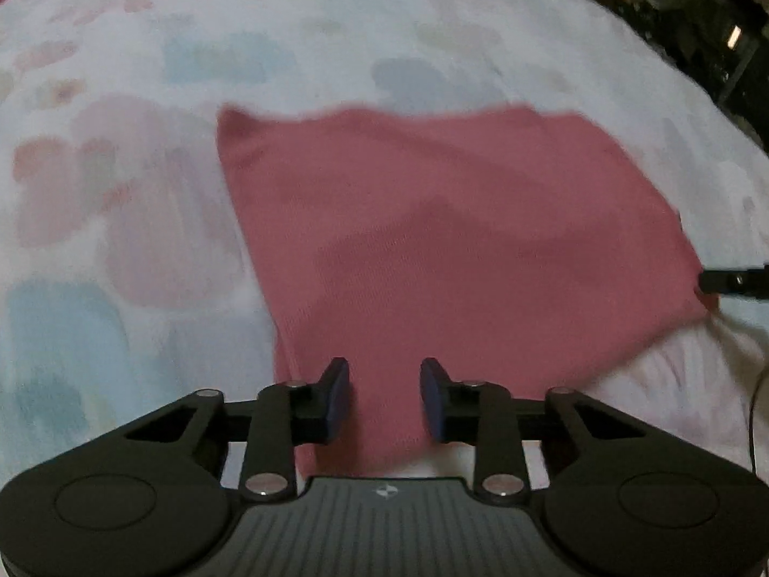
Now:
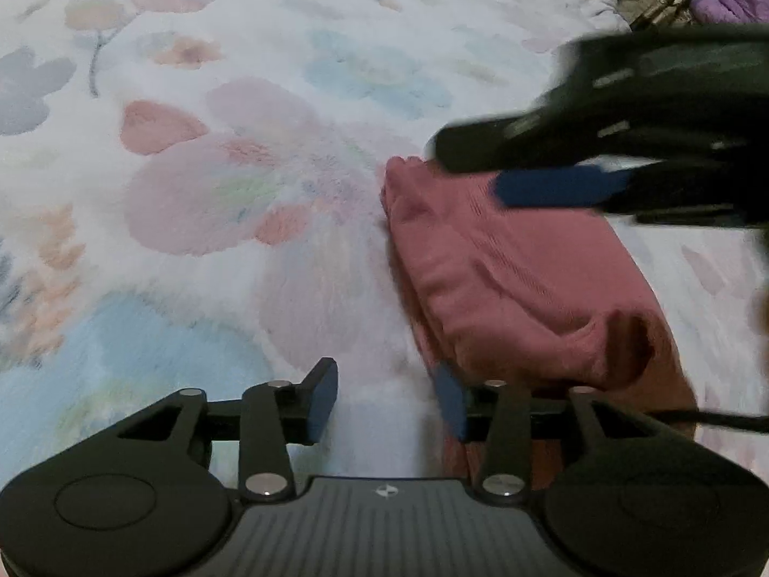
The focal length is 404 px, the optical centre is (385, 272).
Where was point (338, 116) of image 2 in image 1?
[182, 103]
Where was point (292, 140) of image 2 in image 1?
[136, 134]
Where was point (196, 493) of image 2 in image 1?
on the gripper
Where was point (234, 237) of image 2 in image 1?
[91, 222]
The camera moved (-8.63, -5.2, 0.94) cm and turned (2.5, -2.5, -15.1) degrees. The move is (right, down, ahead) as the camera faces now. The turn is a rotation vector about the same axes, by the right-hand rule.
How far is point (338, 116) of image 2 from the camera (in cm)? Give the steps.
Same point in image 1: (182, 103)
Lens distortion: too large to triangulate
Depth ≈ 31.3 cm
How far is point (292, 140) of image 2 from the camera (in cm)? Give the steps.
Same point in image 1: (136, 134)
Lens distortion: too large to triangulate
Depth ≈ 26.3 cm
